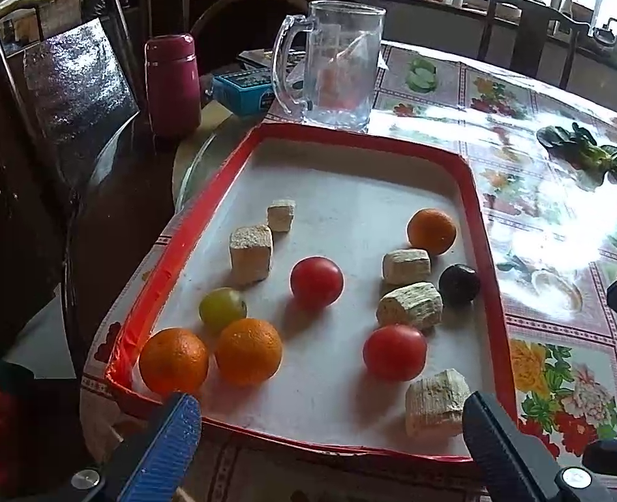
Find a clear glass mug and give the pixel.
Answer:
[344,62]

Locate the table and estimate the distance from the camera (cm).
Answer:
(578, 278), 28.8 cm

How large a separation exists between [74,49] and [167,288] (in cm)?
56.4

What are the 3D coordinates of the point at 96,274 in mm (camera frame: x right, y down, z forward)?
(-179, 16, 305)

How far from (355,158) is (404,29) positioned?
145.9cm

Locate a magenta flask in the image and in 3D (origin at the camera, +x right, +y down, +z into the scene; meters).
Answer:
(173, 81), at (-0.170, -0.214, 0.454)

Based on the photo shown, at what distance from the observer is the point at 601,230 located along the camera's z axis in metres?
0.350

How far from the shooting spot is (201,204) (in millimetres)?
280

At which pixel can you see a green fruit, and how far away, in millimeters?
(221, 309), 219 millimeters

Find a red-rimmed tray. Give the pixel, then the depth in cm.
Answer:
(344, 137), 38.1 cm

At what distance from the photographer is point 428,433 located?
167 millimetres

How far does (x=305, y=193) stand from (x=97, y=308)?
7.68 inches

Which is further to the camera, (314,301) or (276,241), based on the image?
(276,241)

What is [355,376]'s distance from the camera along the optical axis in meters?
0.212

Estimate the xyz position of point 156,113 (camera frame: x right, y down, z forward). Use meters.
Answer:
(-0.197, -0.182, 0.477)

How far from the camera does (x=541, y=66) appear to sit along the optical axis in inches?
52.53

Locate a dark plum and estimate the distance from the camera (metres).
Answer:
(459, 283), 0.247 metres

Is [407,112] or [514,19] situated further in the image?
[514,19]

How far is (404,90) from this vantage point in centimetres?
53.2

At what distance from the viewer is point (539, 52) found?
1.273 meters

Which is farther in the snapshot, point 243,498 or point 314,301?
point 314,301

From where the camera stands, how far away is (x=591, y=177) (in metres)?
0.438

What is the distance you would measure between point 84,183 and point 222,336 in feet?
1.108
